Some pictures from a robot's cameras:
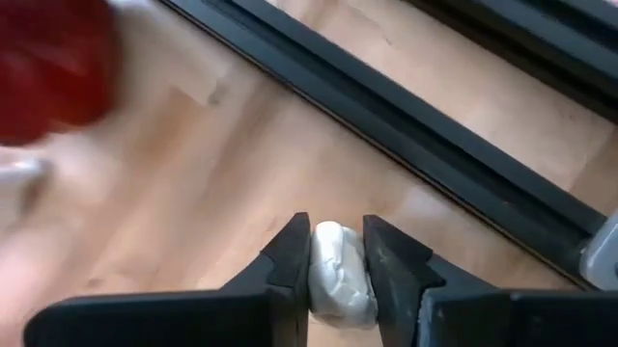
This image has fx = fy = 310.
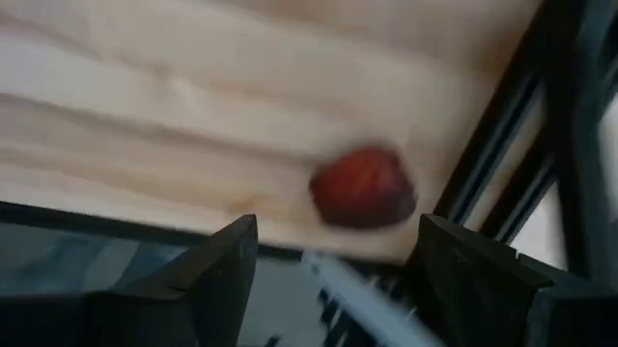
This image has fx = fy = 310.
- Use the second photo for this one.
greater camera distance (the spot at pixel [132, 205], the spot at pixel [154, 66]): The spot at pixel [132, 205].
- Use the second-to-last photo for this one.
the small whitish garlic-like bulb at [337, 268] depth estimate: 87 millimetres.
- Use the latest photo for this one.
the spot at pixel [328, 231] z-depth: 296 millimetres.
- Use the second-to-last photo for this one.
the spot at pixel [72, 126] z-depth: 119 millimetres.
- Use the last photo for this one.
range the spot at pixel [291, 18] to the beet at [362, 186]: 124 millimetres.
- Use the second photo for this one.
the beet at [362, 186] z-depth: 231 millimetres.
